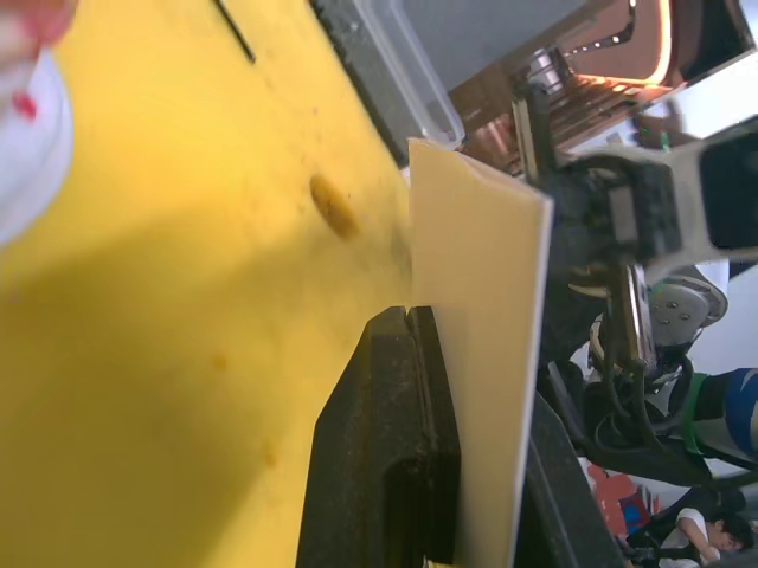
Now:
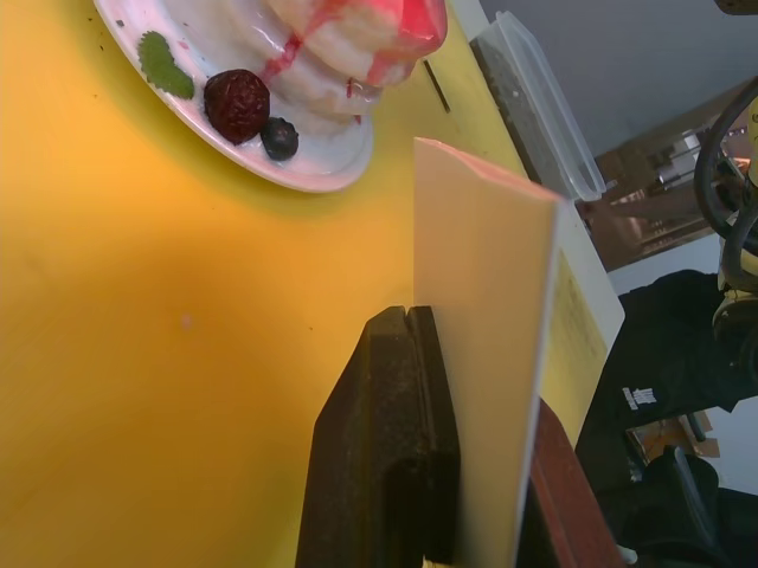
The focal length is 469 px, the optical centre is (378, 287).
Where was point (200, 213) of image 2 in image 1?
out of view
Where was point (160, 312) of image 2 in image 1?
out of view
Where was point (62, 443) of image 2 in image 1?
out of view
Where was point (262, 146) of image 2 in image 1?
out of view
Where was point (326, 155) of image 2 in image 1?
out of view
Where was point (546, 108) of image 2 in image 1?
[389, 44]
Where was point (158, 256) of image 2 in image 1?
out of view
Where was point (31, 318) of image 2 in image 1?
out of view
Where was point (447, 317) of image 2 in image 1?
on the gripper
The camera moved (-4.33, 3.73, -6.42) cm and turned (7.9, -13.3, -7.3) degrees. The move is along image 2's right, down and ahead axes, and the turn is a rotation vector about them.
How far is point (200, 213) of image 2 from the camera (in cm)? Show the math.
Match in image 1: out of view, so can't triangulate
Depth ≈ 13.9 cm
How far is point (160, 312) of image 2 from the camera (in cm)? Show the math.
Match in image 1: out of view, so can't triangulate
Depth ≈ 11.5 cm
